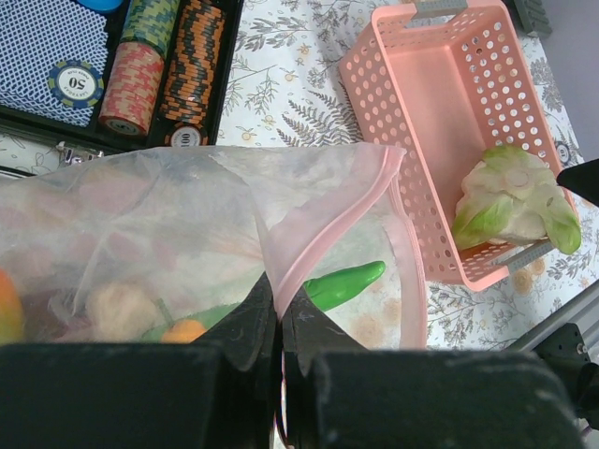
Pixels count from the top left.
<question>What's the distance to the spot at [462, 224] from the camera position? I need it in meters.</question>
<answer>From where the picture was taken, the spot at [462, 224] is about 0.47 m away.</answer>
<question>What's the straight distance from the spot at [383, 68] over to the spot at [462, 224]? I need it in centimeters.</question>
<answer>The actual distance between the spot at [383, 68] and the spot at [462, 224] is close to 20 cm.</answer>
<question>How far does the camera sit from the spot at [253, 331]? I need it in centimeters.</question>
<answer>In this image, the depth of the spot at [253, 331] is roughly 9 cm.</answer>
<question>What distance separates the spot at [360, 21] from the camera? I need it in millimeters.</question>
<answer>From the viewpoint of this photo, the spot at [360, 21] is 494 mm away.</answer>
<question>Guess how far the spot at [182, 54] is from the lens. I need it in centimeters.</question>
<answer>The spot at [182, 54] is at a depth of 35 cm.</answer>
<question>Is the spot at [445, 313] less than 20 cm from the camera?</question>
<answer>Nope.</answer>
